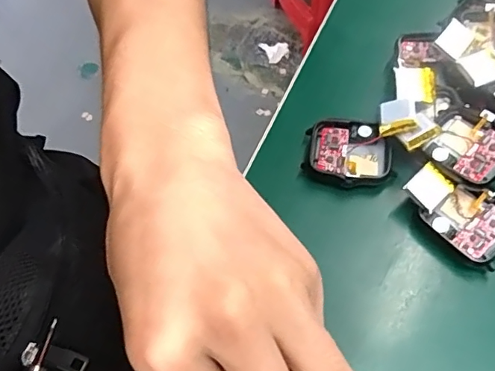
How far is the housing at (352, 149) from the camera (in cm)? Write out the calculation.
Edges: (301, 163), (391, 163)
Actual size ≈ 4.8 cm
Size in pixels = 391 − 301 = 90 px
Focal length ≈ 490 px
Depth = focal length × actual size / size in pixels = 490 × 4.8 / 90 = 26.1 cm
